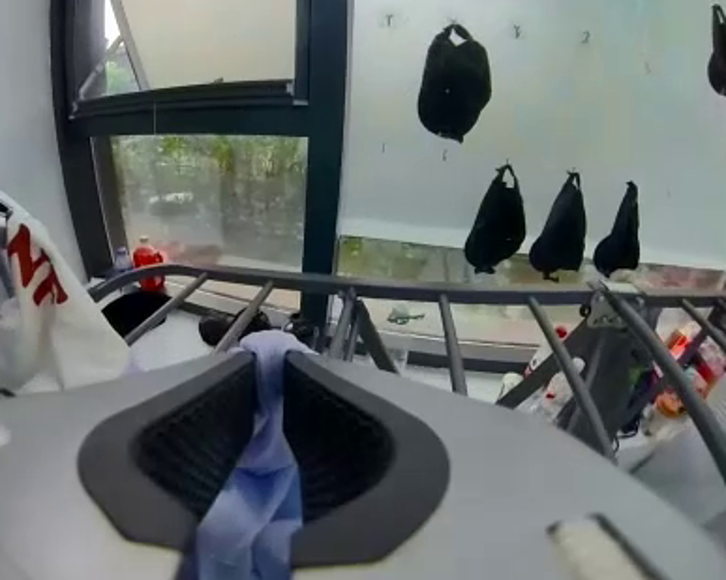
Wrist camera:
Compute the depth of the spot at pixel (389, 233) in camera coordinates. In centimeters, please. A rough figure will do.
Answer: 75 cm
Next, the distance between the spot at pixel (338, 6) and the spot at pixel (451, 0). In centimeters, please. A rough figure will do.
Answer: 27 cm
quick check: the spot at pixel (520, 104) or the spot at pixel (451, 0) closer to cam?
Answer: The spot at pixel (451, 0)
